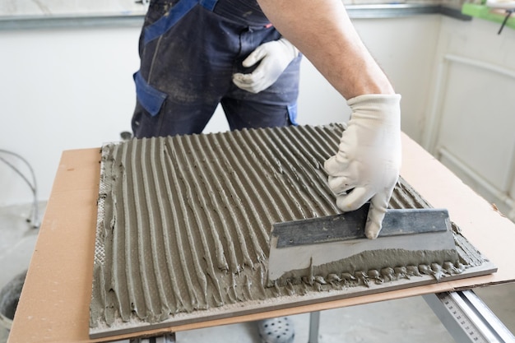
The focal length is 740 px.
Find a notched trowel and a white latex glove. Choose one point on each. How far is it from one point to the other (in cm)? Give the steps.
Notched trowel: pixel (354, 247), depth ≈ 105.5 cm
White latex glove: pixel (368, 157), depth ≈ 102.2 cm
Offset in the image plane ≈ 12.9 cm
Depth offset = 105.5 - 102.2 = 3.3 cm
Distance = √(offset in the image plane² + depth offset²) = √(12.9² + 3.3²) = 13.3 cm
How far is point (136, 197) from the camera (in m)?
1.20
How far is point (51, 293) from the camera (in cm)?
102.4
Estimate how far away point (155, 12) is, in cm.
146.7
